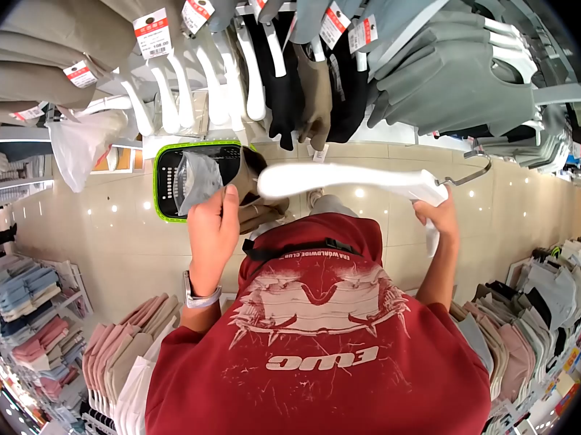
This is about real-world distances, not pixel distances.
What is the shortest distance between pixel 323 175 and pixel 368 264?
0.509 ft

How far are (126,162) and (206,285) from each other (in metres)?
1.457

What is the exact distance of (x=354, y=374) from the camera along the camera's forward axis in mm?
169

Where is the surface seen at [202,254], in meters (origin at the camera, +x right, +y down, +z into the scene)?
(-0.114, 0.048, 0.270)

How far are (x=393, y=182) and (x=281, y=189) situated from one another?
0.526 ft

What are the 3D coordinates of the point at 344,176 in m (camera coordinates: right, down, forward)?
(0.075, -0.057, 0.300)

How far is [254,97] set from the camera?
1.701 ft

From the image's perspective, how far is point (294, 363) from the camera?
194 millimetres

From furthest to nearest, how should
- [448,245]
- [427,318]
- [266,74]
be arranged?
[266,74] → [448,245] → [427,318]

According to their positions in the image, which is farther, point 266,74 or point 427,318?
point 266,74

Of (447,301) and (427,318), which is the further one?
(447,301)

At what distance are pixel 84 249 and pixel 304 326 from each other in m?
2.543

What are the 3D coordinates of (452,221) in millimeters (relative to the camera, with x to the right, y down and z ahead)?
(279, 6, 307)

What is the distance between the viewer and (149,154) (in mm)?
1285

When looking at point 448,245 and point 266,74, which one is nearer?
point 448,245

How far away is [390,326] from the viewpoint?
206 mm

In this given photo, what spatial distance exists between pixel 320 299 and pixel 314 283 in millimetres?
28

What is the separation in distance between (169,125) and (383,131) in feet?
3.830

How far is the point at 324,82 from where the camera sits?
50.0 cm

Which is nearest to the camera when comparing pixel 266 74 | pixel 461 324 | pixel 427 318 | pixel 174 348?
pixel 427 318

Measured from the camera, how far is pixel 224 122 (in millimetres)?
559

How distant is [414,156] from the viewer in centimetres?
142.8

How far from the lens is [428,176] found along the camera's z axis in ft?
0.885
